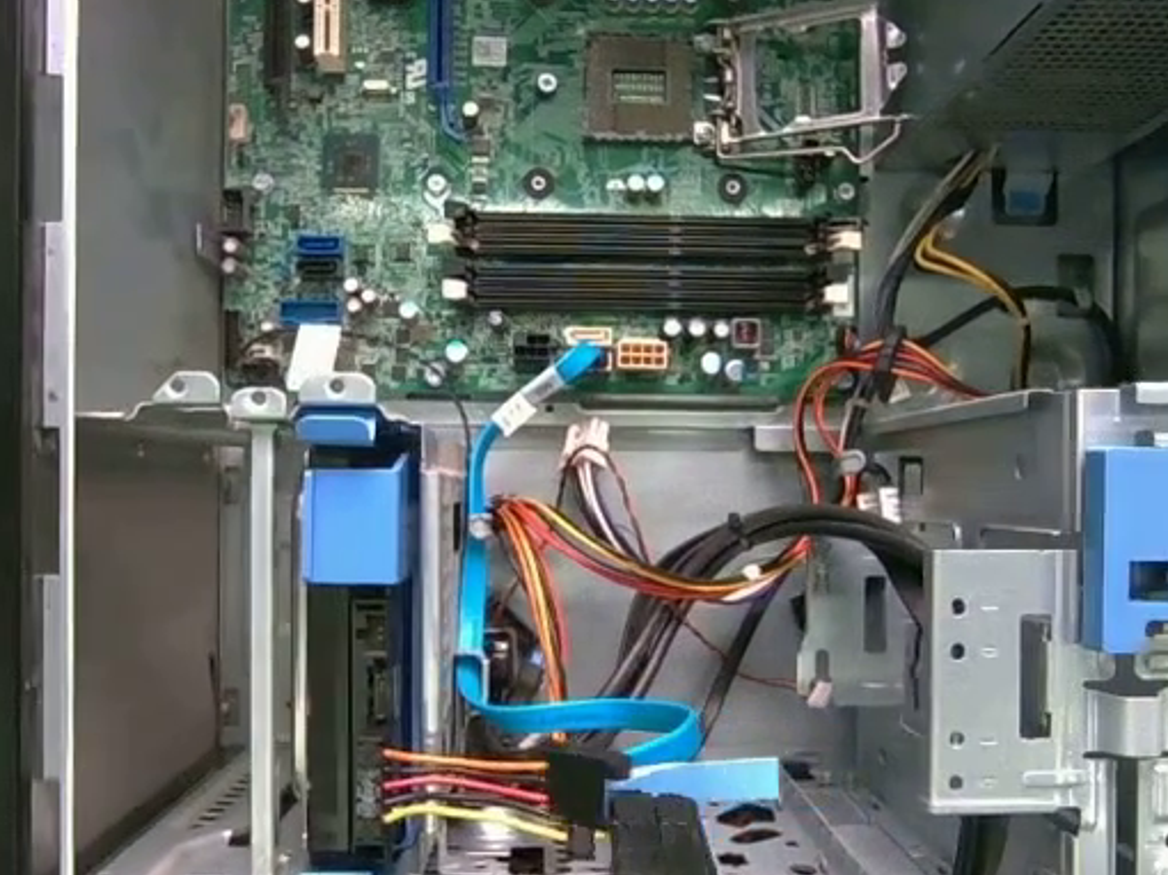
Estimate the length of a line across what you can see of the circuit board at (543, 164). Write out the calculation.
Physical size ≈ 24.0 cm
Endpoints: (227, 164), (850, 164)
Apparent size = 850 − 227 = 623 px
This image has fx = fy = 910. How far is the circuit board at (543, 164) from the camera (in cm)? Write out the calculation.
Depth = focal length × physical size / apparent size = 910 × 24.0 / 623 = 35.1 cm
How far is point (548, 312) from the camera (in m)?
0.348
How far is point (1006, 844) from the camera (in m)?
0.232
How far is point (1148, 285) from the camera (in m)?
0.344
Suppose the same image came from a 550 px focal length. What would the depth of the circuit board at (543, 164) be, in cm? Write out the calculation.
Depth = focal length × physical size / apparent size = 550 × 24.0 / 623 = 21.2 cm
